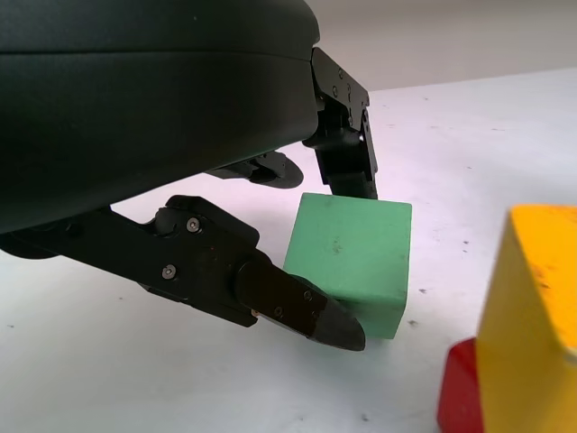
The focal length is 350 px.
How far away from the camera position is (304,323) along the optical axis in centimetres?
11.1

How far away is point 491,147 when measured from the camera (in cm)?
34.6

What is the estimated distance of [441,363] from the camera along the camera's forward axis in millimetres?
172

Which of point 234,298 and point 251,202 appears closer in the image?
point 234,298

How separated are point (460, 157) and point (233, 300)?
309 mm

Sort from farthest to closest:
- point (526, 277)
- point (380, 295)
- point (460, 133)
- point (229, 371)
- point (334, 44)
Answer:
1. point (334, 44)
2. point (460, 133)
3. point (229, 371)
4. point (380, 295)
5. point (526, 277)

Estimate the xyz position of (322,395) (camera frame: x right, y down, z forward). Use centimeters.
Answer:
(1.6, 8.6, 16.6)

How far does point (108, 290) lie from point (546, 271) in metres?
0.245

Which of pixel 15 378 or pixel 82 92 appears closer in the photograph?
pixel 82 92

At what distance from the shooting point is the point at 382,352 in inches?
7.11

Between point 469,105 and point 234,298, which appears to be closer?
point 234,298

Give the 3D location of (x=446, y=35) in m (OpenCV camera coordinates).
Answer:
(0.242, -0.273, 0.538)

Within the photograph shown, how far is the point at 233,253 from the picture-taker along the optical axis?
3.78 inches

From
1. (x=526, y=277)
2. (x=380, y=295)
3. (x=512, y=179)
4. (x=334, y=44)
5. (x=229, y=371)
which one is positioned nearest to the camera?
(x=526, y=277)

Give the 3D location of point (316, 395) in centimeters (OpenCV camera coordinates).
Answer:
(1.3, 8.6, 16.6)

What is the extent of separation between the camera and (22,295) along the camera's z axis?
0.802 ft

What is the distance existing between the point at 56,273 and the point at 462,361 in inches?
10.67

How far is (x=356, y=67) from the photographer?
562 mm

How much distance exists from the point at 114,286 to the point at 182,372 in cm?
9.3

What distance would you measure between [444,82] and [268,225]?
46.3 cm

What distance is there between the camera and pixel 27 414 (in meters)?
0.172

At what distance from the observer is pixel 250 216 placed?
0.967 feet

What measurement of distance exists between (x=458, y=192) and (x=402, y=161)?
0.069 meters
